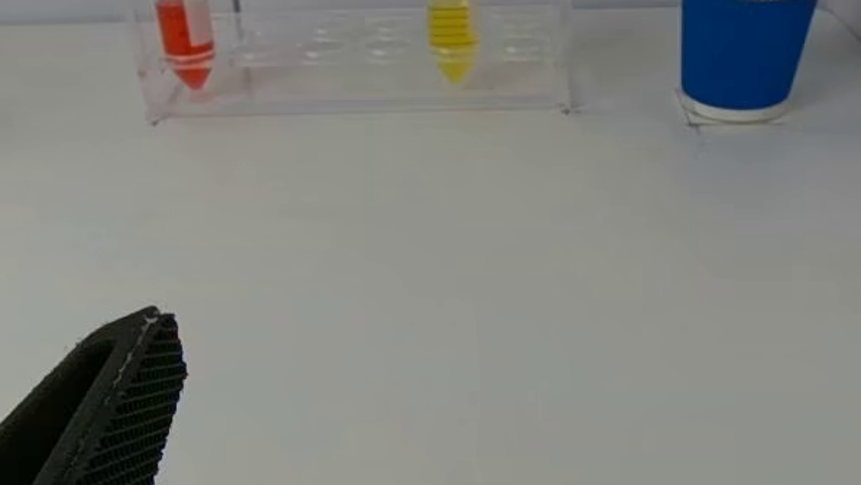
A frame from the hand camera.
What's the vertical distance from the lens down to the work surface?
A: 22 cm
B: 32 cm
A
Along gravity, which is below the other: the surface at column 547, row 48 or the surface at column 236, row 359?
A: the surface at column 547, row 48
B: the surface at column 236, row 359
B
